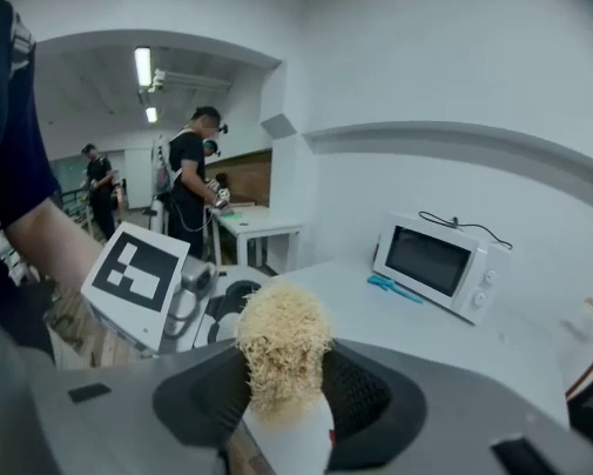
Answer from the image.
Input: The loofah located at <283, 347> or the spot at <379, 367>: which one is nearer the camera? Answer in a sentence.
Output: The nearer one is the spot at <379, 367>.
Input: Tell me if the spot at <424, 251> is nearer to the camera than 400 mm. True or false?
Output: False
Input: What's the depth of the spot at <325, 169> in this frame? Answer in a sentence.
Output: That's 1404 mm.
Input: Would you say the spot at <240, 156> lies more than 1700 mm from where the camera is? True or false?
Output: True
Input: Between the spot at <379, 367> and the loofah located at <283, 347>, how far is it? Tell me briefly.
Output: Looks like 52 mm.
